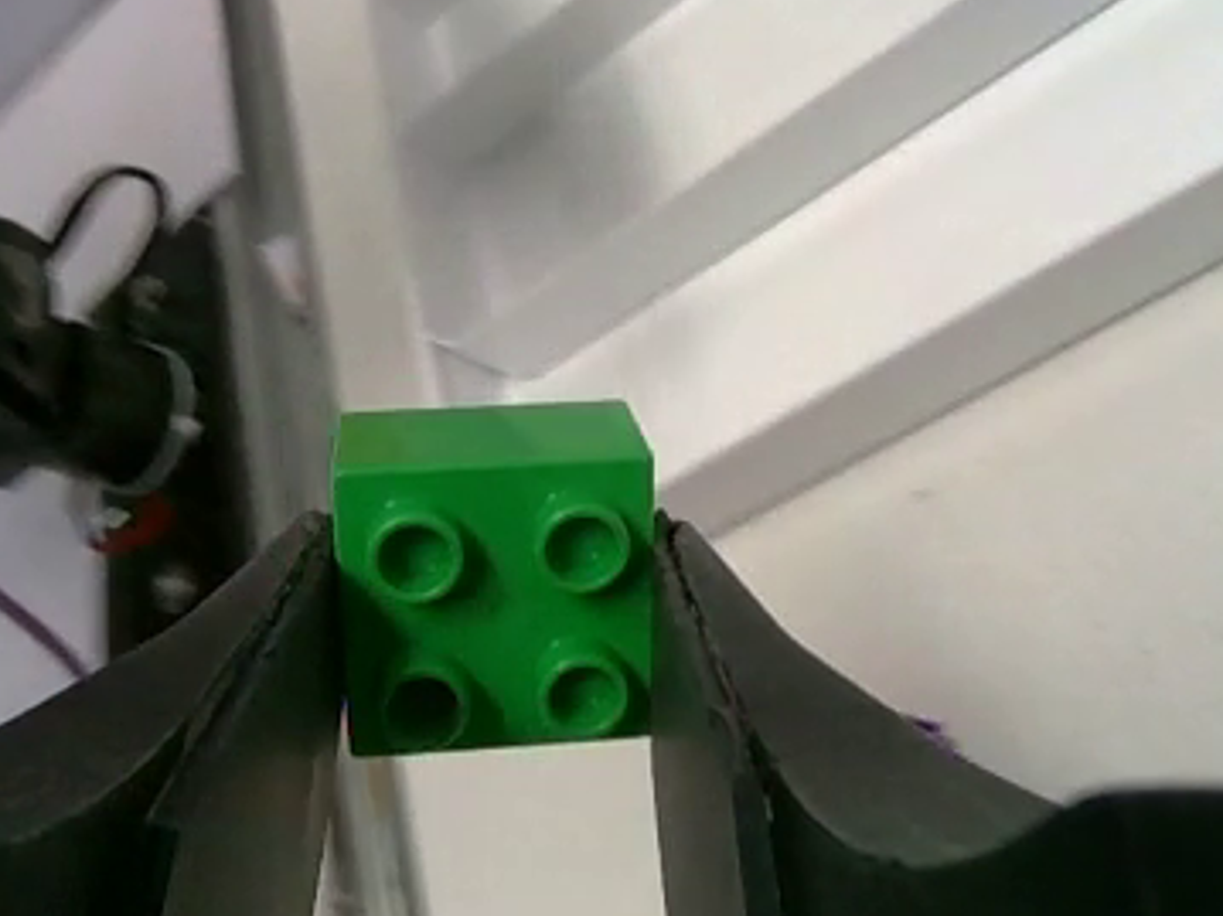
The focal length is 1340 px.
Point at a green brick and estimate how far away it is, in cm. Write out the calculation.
Location: (485, 526)
Edge pixels: (489, 411), (504, 744)
Size in pixels = √((504 − 489)² + (744 − 411)²) = 333 px
Real size ≈ 3.4 cm
Depth = focal length × real size / size in pixels = 1340 × 3.4 / 333 = 13.7 cm
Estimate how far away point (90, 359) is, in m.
0.53
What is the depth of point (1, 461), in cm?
50.5
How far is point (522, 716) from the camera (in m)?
0.14
